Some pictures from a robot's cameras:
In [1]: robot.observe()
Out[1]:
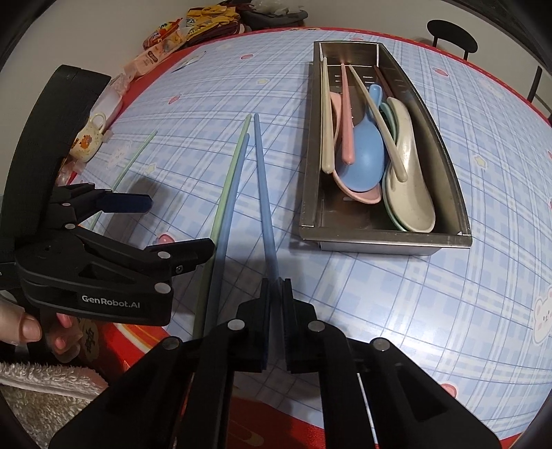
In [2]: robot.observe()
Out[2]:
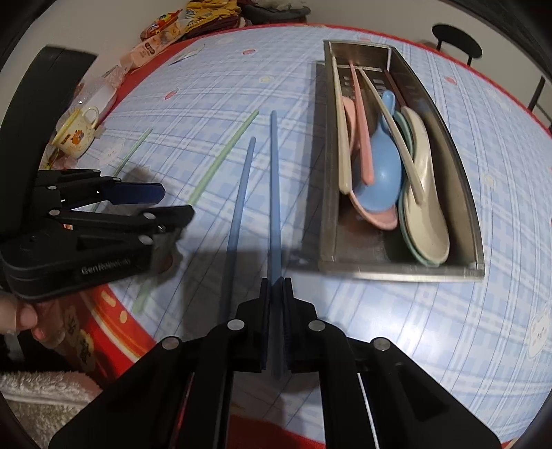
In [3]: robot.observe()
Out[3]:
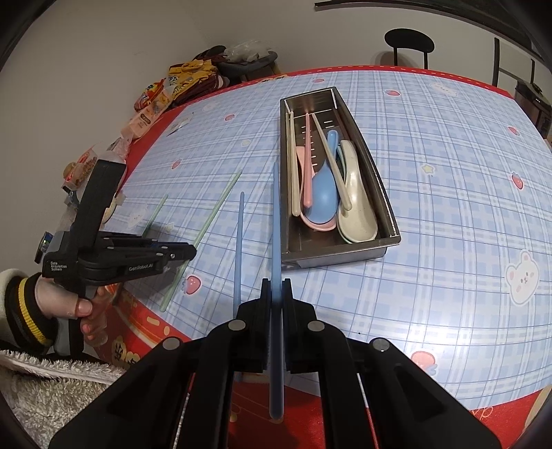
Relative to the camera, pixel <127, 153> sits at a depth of 63.0 centimetres.
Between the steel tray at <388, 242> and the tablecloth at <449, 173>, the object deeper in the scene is the tablecloth.
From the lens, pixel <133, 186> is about 45.8 centimetres away.
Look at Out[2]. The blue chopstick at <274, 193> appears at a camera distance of 15.7 centimetres.
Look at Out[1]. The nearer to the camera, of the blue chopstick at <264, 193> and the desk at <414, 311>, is the desk.
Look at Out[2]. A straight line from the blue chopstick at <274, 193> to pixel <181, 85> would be 30.0 centimetres long.
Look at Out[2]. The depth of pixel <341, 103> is 14.1 centimetres.
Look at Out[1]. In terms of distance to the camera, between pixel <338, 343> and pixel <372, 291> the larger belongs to pixel <372, 291>.
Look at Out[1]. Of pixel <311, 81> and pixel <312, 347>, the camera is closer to pixel <312, 347>.
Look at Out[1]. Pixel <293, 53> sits 27.4 centimetres from the camera.
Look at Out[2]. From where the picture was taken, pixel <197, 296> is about 14.0 centimetres away.
